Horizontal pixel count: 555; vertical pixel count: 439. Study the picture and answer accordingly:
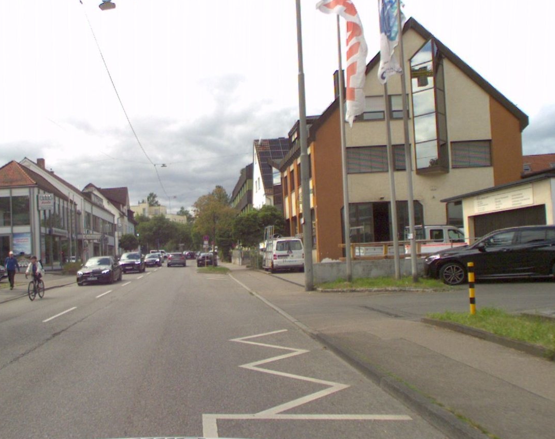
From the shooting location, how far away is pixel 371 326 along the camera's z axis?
9208 mm

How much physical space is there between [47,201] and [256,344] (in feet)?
105

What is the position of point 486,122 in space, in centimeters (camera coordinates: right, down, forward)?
(1066, -504, 3076)

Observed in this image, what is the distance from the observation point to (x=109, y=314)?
1130 centimetres

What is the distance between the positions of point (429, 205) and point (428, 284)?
14933 mm

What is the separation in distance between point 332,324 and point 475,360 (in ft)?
12.2

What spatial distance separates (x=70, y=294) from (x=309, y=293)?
914 cm

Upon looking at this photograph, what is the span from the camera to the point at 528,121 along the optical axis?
3093 centimetres

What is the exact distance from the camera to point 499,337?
7.50 meters

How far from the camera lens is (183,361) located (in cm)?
666

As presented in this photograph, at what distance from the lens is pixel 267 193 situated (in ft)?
153

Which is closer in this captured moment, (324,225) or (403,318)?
(403,318)

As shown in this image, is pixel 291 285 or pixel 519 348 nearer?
pixel 519 348

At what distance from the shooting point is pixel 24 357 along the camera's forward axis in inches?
259

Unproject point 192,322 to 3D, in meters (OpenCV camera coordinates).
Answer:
(-1.84, 2.16, 10.36)

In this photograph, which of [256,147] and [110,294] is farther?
[256,147]

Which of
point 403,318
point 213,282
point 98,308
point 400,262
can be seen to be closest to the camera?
point 403,318

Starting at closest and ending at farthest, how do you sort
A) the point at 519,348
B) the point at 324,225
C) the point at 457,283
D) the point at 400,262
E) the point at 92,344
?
the point at 519,348, the point at 92,344, the point at 457,283, the point at 400,262, the point at 324,225

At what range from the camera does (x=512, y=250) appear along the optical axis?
50.8 ft

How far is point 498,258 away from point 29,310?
13247mm

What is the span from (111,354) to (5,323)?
4733 millimetres

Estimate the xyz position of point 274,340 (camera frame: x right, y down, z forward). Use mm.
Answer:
(-118, 2007, 8493)

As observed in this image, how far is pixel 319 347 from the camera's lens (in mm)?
7919
